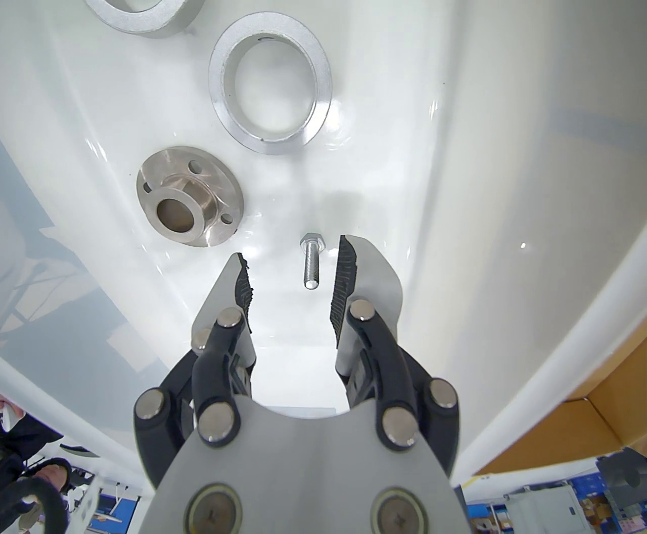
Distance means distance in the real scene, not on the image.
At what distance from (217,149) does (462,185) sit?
5.10 inches

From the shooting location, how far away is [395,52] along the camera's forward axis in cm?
9.5

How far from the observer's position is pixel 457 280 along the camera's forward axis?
0.164 metres

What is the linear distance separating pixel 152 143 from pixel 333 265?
4.76 inches

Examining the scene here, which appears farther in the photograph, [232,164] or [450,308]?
[450,308]

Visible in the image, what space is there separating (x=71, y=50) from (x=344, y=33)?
0.122 metres

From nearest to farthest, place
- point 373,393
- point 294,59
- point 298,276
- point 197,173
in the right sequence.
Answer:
point 373,393, point 294,59, point 197,173, point 298,276

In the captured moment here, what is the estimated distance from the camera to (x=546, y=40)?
0.279ft

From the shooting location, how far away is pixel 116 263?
6.70 inches

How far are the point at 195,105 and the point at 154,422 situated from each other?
125 millimetres

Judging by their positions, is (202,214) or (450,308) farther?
(450,308)

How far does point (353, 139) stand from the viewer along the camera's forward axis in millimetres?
116

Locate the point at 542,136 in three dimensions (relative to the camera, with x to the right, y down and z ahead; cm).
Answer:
(10.8, -5.6, 10.4)

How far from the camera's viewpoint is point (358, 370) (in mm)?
78

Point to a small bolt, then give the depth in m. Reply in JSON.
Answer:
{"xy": [308, 262], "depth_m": 0.127}

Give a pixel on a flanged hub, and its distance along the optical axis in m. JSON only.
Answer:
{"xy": [190, 197], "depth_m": 0.112}

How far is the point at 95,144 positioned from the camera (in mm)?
123

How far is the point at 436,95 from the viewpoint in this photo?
103 mm

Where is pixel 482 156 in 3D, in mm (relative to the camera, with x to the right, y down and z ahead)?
(85, -51, 116)
